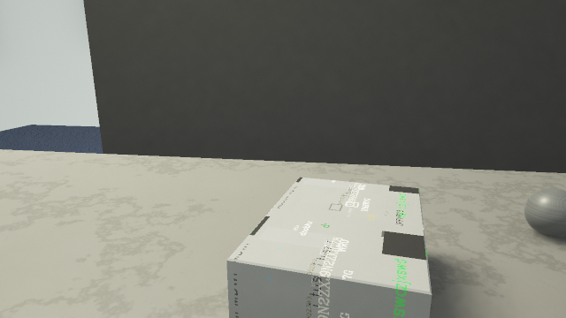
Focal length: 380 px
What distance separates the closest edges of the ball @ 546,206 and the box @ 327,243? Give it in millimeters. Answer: 105 millimetres
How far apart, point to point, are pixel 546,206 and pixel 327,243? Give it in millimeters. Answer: 212 millimetres
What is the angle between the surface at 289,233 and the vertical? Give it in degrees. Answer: 90°
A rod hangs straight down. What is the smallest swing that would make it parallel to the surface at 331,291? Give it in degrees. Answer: 0°
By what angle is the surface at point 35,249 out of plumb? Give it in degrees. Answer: 90°
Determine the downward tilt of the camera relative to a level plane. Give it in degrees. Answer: 15°
